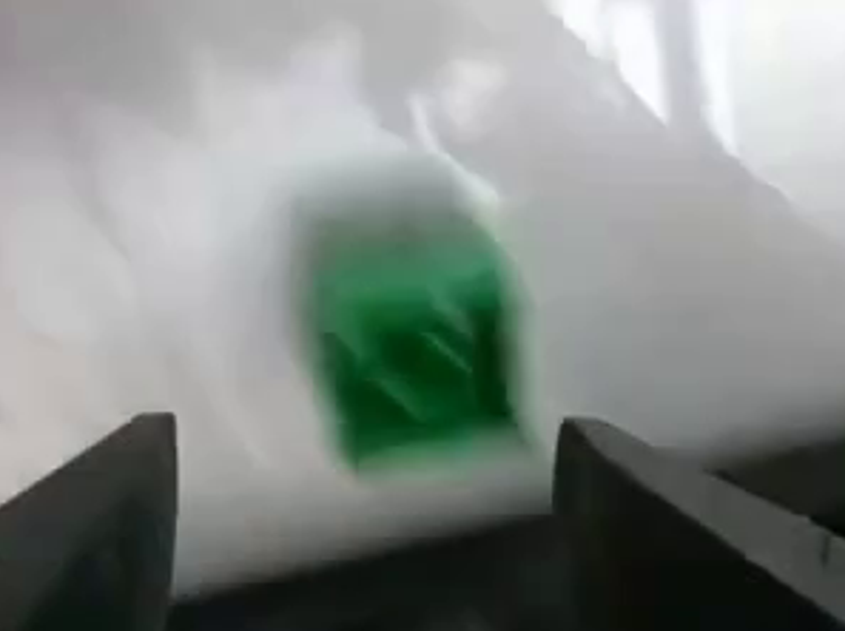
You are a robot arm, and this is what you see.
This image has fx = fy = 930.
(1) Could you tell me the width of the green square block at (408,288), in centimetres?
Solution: 3.4 centimetres
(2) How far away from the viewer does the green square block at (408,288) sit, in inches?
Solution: 6.2 inches
